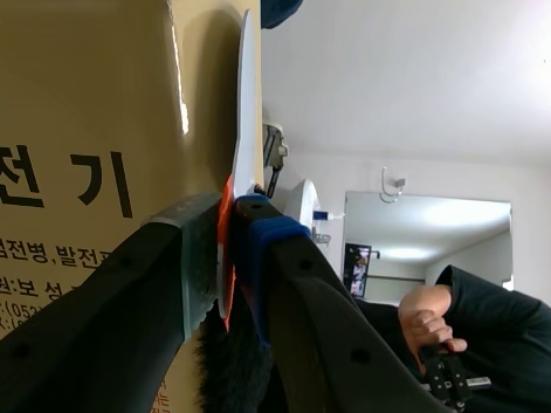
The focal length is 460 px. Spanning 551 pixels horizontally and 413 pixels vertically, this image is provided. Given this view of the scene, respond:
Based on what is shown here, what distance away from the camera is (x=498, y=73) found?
1.63m

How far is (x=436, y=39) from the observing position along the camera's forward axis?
1.49m

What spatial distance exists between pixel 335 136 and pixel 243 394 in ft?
7.31

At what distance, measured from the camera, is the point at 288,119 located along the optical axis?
7.272 ft

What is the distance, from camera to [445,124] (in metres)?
2.06

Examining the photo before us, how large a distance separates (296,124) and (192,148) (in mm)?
2178

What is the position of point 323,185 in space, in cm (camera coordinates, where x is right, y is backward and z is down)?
(26.9, -258.2, -11.9)

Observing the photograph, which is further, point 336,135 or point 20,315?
point 336,135

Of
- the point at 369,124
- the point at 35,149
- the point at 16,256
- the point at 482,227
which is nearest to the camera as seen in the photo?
the point at 35,149

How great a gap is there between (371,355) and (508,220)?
261.6 centimetres

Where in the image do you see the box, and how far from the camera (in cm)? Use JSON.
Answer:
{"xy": [42, 155], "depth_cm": 12.7}

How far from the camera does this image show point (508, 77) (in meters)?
1.65

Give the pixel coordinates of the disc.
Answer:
[246, 108]

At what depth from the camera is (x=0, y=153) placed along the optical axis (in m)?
0.13

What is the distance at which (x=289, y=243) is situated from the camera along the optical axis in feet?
0.33

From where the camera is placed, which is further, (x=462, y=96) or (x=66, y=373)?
(x=462, y=96)

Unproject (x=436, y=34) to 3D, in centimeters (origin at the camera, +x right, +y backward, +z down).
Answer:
(52.4, -147.2, -55.9)

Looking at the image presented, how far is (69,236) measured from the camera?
0.14m

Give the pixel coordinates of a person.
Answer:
[500,330]

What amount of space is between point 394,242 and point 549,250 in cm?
78.6
